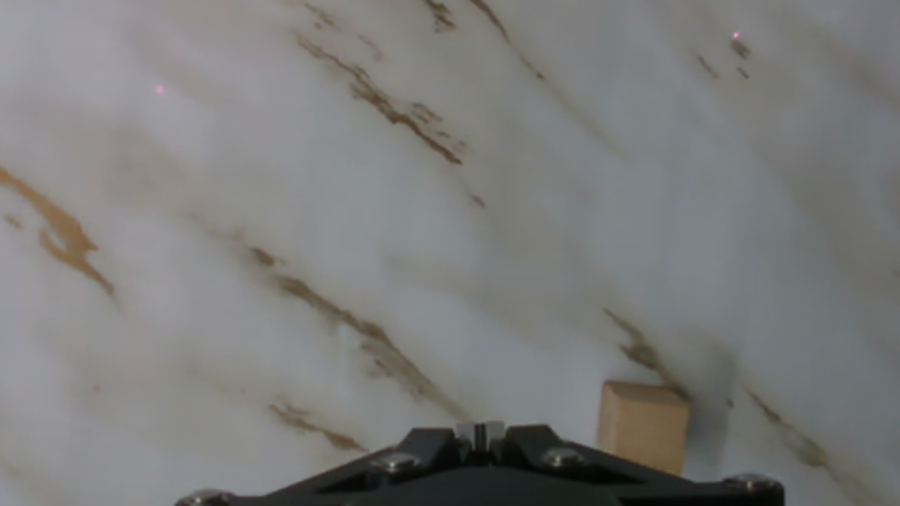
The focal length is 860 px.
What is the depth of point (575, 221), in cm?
38.6
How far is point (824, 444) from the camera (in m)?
0.398
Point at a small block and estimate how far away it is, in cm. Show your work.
Pixel: (645, 409)
Edge pixels: (600, 421), (685, 433)
Size in pixels = sqrt((685 - 600)^2 + (433 - 421)^2) = 86 px
Physical size ≈ 3.6 cm
Distance = focal length * physical size / size in pixels = 860 * 3.6 / 86 = 36.0 cm
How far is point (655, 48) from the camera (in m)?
0.386
